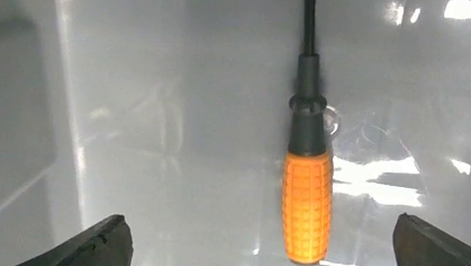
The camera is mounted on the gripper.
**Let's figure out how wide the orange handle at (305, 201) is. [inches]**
The orange handle at (305, 201): about 0.9 inches.

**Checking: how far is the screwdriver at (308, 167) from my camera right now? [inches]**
The screwdriver at (308, 167) sits about 8.2 inches away.

